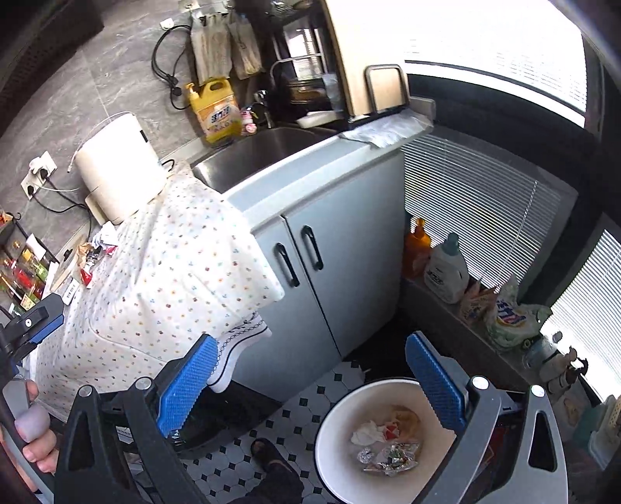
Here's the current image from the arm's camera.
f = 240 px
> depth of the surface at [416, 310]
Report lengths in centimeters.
About 87.7 centimeters.
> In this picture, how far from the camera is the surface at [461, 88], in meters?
About 0.351 meters.
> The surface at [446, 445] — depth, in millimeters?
About 266 millimeters.
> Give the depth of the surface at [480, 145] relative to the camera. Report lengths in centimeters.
About 41.0 centimeters.
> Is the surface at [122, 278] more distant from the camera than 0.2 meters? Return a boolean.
True
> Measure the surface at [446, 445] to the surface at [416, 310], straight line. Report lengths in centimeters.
About 65.3 centimeters.
